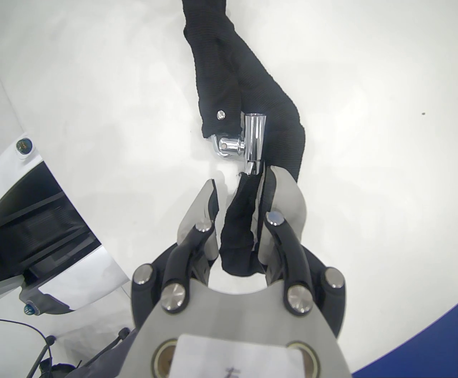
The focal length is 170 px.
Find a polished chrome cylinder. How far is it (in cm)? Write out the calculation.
Location: (255, 121)
Opposite edges: (255, 113), (255, 174)
Apparent size = 174 − 113 = 61 px
Actual size ≈ 4.5 cm
Distance from the camera = focal length × actual size ÷ apparent size = 170 × 4.5 ÷ 61 = 12.5 cm
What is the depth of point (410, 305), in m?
0.168
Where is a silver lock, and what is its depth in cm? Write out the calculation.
Location: (248, 145)
Opposite edges: (212, 140), (262, 144)
Apparent size = √((262 − 212)² + (144 − 140)²) = 50 px
Actual size ≈ 4.2 cm
Distance from the camera = focal length × actual size ÷ apparent size = 170 × 4.2 ÷ 50 = 14.3 cm
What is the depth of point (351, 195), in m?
0.158
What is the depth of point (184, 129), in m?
0.155
